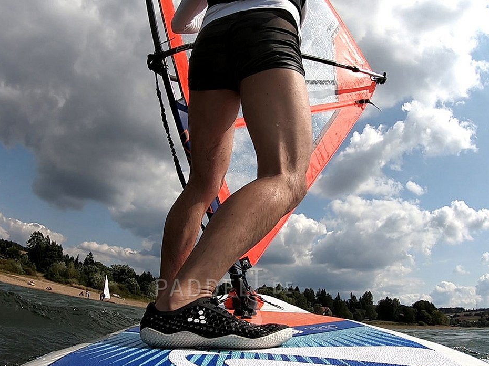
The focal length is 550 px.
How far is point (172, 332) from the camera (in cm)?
93.9
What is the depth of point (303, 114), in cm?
103.0
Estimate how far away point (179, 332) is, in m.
0.93
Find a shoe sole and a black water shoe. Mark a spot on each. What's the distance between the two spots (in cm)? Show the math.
Shoe sole: at (212, 342), depth ≈ 94.5 cm
Black water shoe: at (207, 329), depth ≈ 93.5 cm
Difference across the image ≈ 2.6 cm
Depth difference = 94.5 - 93.5 = 1.0 cm
Straight-line distance = sqrt(difference across the image^2 + depth difference^2) = sqrt(2.6^2 + 1.0^2) = 2.8 cm
